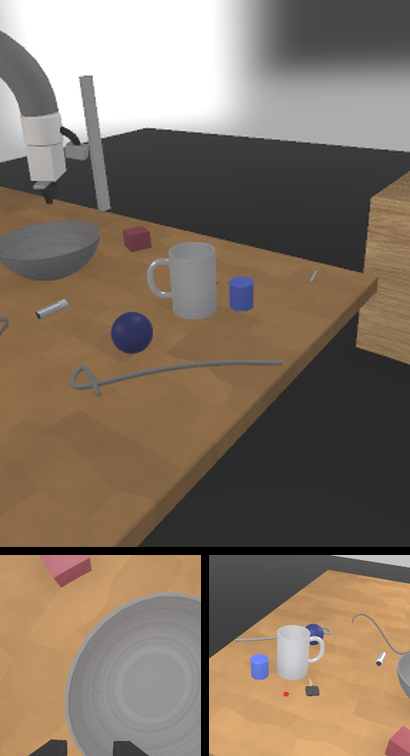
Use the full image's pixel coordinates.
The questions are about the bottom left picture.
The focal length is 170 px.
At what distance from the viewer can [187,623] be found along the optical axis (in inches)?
6.30

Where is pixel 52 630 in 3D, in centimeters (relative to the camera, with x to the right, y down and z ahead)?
(-5.5, -2.9, 19.1)

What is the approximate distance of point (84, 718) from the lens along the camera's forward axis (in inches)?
6.28

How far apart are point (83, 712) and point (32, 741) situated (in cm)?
11.3

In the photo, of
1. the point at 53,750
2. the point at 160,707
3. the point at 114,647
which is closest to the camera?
the point at 53,750

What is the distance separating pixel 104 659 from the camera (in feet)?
0.565

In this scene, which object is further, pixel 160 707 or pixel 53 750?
pixel 160 707

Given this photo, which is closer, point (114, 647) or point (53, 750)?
point (53, 750)

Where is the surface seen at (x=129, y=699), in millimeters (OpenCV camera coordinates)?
(35, 51, 197)

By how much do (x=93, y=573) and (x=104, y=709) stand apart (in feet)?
0.509

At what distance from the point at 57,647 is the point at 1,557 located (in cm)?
15.0

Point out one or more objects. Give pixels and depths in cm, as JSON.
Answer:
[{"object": "bowl", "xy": [158, 683], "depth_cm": 19.5}, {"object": "block", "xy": [64, 558], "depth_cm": 14.8}]

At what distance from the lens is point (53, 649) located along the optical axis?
194 millimetres

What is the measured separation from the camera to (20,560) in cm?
18.0

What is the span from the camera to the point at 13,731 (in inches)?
8.09

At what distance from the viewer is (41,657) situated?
19.5cm

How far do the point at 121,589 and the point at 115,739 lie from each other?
17.1cm

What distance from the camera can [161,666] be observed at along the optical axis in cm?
19.3
